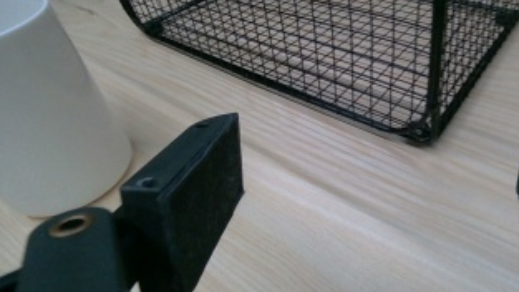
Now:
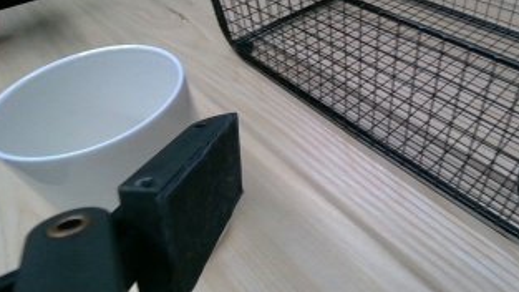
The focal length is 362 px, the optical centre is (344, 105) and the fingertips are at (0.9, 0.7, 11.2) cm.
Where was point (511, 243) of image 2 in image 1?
[386, 140]
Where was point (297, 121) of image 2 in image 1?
[202, 80]
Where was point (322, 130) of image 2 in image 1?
[224, 83]
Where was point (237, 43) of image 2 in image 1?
[146, 26]
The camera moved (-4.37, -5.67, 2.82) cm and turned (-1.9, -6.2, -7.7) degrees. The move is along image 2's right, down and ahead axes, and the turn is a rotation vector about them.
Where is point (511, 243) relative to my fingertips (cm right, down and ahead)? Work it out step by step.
Match in image 1: (386, 140)
Lens distortion: small
Without the rotation = (386, 140) rotated by (1.9, 6.2, 7.7) degrees = (422, 137)
Shift in y = 137 - 243 = -106 px
Pixels from centre = 137 - 105 = 32 px
Depth = (focal length · move down - pixels from centre · move ahead) / shift = (362 · (-5.67) - 32 · 2.82) / (-106) = (-2052.54 - 90.24) / (-106) = -2142.78 / (-106) = 20.2 cm
Right of the camera = (x - centre x) · depth / focal length = (511 - 344) · 20.2 / 362 = 9.3 cm
Down from the camera = (y - centre y) · depth / focal length = (243 - 105) · 20.2 / 362 = 7.7 cm
Offset = (right, down, depth) - fingertips = (9.3, 7.7, 20.2) - (0.9, 0.7, 11.2) = (8.4, 7.0, 9.0) cm
Between the fingers? no
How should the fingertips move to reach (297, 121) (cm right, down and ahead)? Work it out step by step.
Match in image 1: (202, 80)
Lens distortion: small
Without the rotation = (202, 80) rotated by (1.9, 6.2, 7.7) degrees = (250, 53)
Shift in y = 53 - 121 = -68 px
Pixels from centre = 53 - 105 = -52 px
Depth = (focal length · move down - pixels from centre · move ahead) / shift = (362 · (-5.67) - (-52) · 2.82) / (-68) = (-2052.54 - (-146.64)) / (-68) = -1905.9 / (-68) = 28.0 cm
Right of the camera = (x - centre x) · depth / focal length = (297 - 344) · 28.0 / 362 = -3.6 cm
Down from the camera = (y - centre y) · depth / focal length = (121 - 105) · 28.0 / 362 = 1.2 cm
Offset = (right, down, depth) - fingertips = (-3.6, 1.2, 28.0) - (0.9, 0.7, 11.2) = (-4.5, 0.5, 16.8) cm
Between the fingers? no
